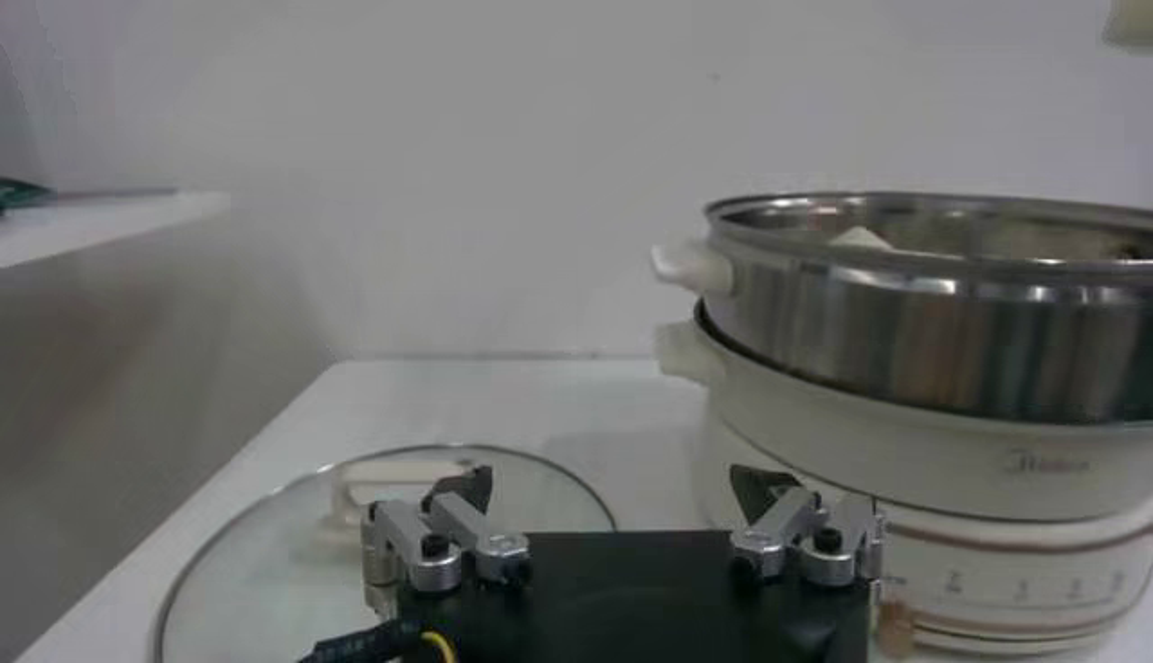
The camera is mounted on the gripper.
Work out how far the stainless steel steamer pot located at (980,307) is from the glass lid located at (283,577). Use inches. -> Straight line: 16.7 in.
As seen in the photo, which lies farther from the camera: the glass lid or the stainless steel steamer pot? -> Probably the glass lid.
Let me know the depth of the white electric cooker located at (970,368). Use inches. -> 10.2 in from the camera.
